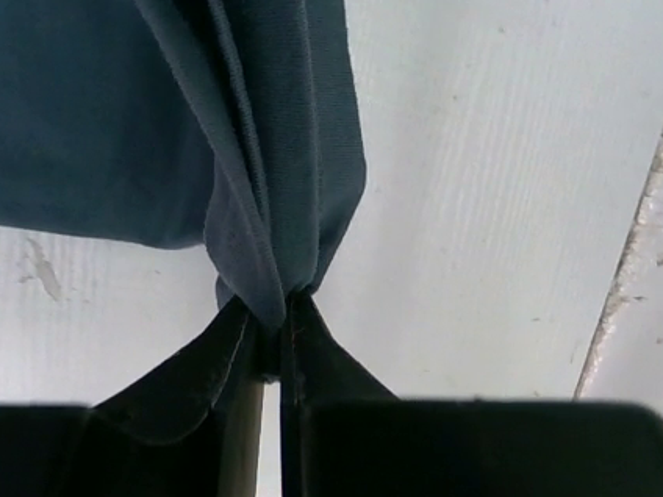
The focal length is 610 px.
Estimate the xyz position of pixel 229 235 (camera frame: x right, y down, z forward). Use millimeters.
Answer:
(-23, -3, 138)

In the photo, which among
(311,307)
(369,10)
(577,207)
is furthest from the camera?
(577,207)

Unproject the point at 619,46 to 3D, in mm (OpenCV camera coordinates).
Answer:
(137, -96, 293)

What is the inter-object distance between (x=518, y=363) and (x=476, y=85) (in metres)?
0.154

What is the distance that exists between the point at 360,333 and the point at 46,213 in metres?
0.154

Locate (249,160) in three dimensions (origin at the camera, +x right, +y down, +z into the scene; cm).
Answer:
(-1.7, -1.8, 12.5)

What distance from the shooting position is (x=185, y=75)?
0.117 m

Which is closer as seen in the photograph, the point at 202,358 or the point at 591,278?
the point at 202,358

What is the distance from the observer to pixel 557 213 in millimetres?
314

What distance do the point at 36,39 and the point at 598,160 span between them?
261mm

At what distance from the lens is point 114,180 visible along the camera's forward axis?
23.4cm

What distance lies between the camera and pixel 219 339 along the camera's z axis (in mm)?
110

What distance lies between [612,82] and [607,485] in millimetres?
306

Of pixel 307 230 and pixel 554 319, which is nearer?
pixel 307 230

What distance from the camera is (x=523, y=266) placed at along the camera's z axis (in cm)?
31.9

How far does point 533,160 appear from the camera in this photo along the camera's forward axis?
0.300 m

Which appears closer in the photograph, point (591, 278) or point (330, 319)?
point (330, 319)

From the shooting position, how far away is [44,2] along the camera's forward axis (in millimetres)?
207

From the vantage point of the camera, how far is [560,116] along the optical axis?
0.296 meters

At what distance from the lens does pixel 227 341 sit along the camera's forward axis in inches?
4.37

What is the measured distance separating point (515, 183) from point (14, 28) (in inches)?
8.92

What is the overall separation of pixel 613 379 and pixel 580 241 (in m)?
0.096

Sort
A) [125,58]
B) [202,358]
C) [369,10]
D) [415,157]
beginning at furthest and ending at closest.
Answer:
[415,157] → [369,10] → [125,58] → [202,358]
